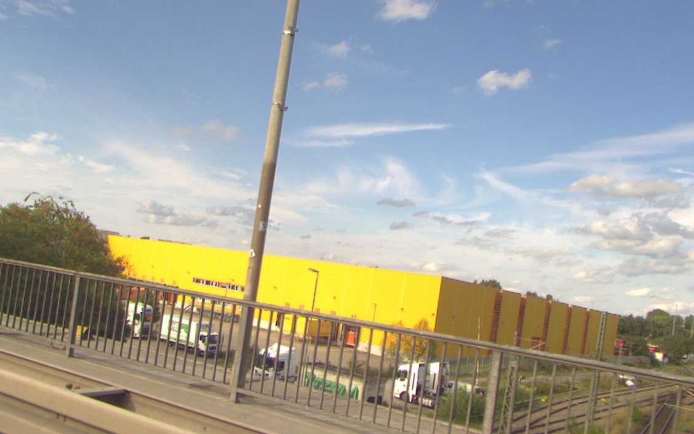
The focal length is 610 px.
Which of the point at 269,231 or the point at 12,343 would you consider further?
the point at 12,343

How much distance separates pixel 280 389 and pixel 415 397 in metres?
16.5

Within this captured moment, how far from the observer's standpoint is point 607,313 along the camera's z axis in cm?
5619

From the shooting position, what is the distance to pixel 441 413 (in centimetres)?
5292

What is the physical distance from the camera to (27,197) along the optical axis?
4223 centimetres

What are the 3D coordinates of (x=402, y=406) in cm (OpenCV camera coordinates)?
(451, 1490, 4898)

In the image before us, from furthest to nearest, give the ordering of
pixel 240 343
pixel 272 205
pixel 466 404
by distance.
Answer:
pixel 466 404 > pixel 272 205 > pixel 240 343

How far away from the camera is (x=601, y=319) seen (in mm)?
56343

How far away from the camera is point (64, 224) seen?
4131 centimetres

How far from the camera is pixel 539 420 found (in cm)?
5940

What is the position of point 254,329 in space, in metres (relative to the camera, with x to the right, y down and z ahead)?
(-0.98, 1.14, 6.26)

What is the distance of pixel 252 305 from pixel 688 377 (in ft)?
12.0

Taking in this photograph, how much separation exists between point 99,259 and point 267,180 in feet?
117

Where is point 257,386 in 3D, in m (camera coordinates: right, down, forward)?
(-7.60, 13.81, 50.12)

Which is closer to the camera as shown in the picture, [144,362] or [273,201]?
[273,201]

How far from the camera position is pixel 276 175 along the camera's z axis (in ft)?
21.2

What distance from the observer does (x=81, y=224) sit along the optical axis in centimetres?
4053

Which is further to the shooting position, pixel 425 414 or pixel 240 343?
pixel 425 414

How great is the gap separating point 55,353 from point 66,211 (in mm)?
39633

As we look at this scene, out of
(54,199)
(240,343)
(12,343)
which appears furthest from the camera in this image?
(54,199)

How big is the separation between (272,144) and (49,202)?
42225 millimetres

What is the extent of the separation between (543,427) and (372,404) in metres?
19.7

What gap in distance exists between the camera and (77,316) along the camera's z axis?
23.0ft
